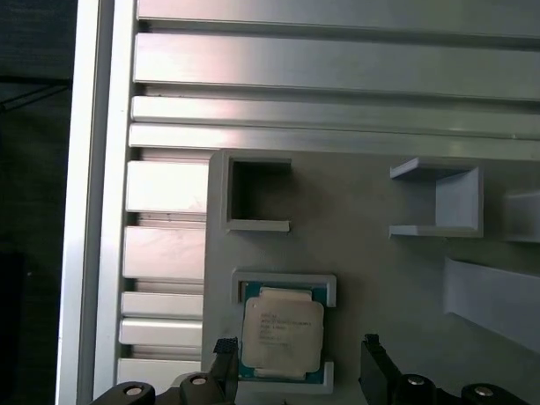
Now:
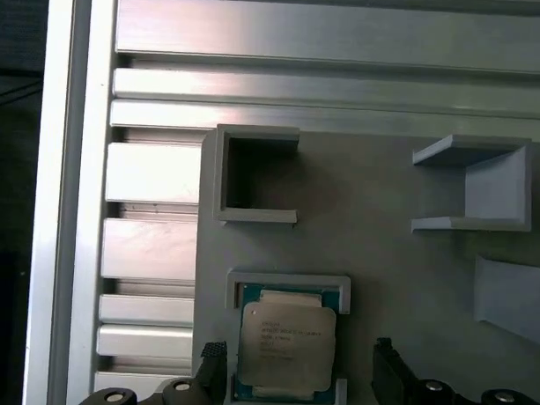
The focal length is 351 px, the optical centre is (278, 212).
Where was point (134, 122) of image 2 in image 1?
[150, 143]
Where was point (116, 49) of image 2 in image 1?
[134, 80]
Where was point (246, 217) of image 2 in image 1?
[247, 226]
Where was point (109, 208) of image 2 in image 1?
[128, 217]
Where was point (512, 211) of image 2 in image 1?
[468, 220]
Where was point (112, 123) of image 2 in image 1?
[131, 144]
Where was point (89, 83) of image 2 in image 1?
[111, 109]
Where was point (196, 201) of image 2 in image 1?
[203, 210]
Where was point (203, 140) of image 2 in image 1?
[210, 158]
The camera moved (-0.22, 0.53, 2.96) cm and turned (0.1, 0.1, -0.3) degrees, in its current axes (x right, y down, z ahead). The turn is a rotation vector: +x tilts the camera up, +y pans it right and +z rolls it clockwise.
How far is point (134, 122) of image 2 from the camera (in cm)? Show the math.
Same point in image 1: (150, 143)
Lens distortion: small
With the camera's turn undone = (150, 143) rotated by (-0.1, -0.1, 0.3) degrees = (150, 143)
Disparity in y = 143 − 122 = 21 px
Pixels from centre = 143 − 212 = -69 px
Depth = (focal length × move down − pixels from centre × move ahead) / disparity = (351 × 0.53 − (-69) × 2.96) / 21 = (186.03 − (-204.24)) / 21 = 390.27 / 21 = 18.6 cm
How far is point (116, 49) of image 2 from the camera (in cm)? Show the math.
Same point in image 1: (134, 80)
Lens distortion: small
With the camera's turn undone = (134, 80) rotated by (-0.1, -0.1, 0.3) degrees = (134, 80)
Disparity in y = 80 − 49 = 31 px
Pixels from centre = 80 − 212 = -132 px
Depth = (focal length × move down − pixels from centre × move ahead) / disparity = (351 × 0.53 − (-132) × 2.96) / 31 = (186.03 − (-390.72)) / 31 = 576.75 / 31 = 18.6 cm
